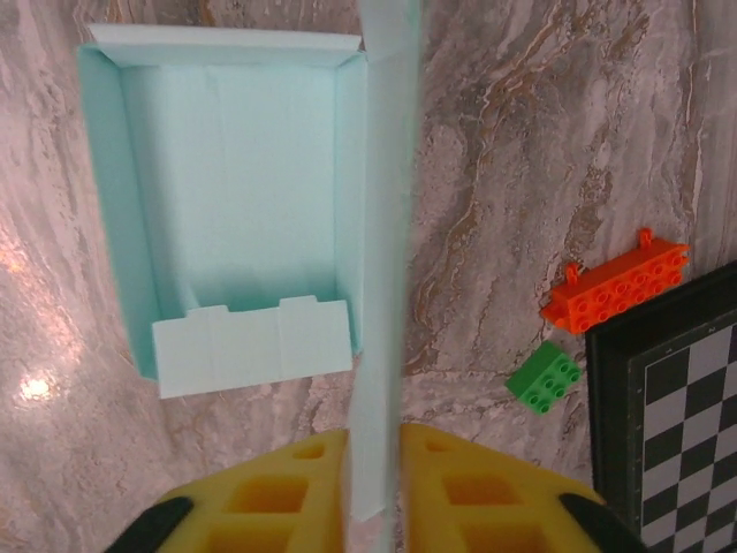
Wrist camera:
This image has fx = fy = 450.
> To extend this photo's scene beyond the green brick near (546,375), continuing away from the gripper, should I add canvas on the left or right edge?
right
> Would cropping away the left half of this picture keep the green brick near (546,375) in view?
yes
